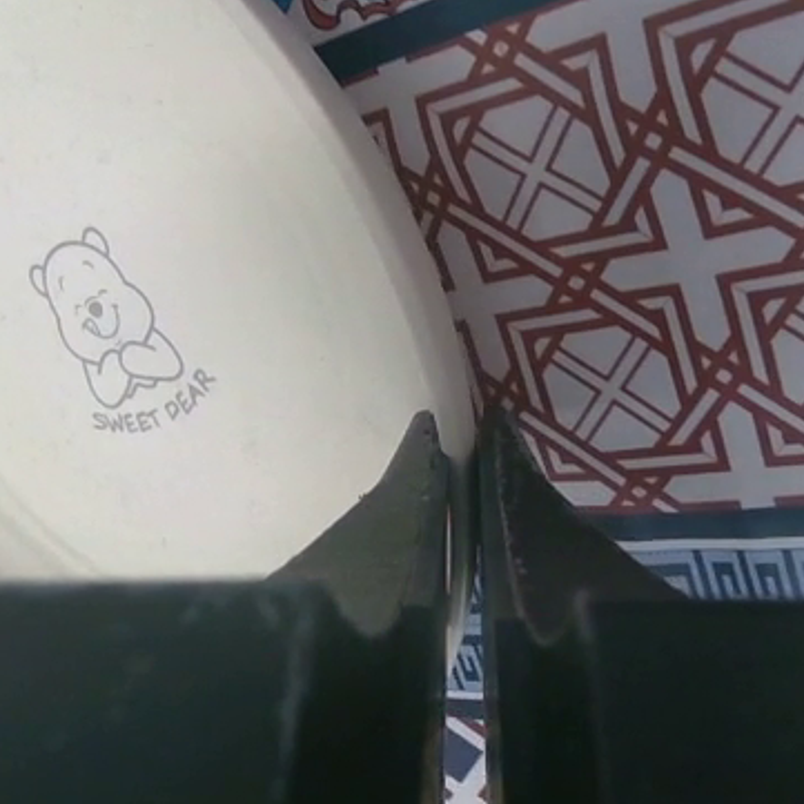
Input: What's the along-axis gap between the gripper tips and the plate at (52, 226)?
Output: I'd say 0.05 m.
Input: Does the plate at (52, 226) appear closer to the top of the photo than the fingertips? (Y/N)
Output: Y.
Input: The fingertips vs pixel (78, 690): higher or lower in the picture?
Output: In the picture, the fingertips appear higher than pixel (78, 690).
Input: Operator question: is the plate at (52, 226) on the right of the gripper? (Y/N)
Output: N.
